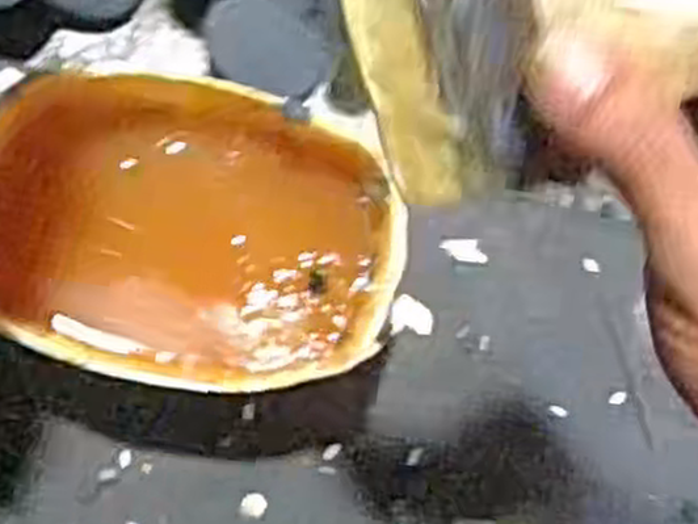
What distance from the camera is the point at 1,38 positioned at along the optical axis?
1.759ft

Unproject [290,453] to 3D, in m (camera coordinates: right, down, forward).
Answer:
(-0.029, 0.096, 0.540)

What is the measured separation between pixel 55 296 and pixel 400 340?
177 mm

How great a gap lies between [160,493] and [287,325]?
11.4 centimetres

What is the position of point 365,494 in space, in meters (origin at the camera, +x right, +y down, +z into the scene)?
(0.009, 0.117, 0.542)

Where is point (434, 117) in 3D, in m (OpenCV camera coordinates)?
(0.021, -0.035, 0.250)

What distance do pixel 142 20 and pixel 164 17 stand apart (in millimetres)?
12

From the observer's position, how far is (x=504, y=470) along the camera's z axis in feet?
1.816

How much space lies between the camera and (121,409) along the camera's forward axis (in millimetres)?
527

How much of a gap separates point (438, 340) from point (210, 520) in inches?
5.76

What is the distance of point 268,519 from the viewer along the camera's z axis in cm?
53.6

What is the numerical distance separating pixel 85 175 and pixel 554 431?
27.2cm

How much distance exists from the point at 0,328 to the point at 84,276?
0.188 feet

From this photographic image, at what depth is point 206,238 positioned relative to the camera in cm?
49.8

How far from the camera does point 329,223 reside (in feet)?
1.618

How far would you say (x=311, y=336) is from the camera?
19.17 inches

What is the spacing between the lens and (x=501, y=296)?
0.558 meters

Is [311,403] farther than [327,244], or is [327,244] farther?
[311,403]

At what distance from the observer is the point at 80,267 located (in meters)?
0.488
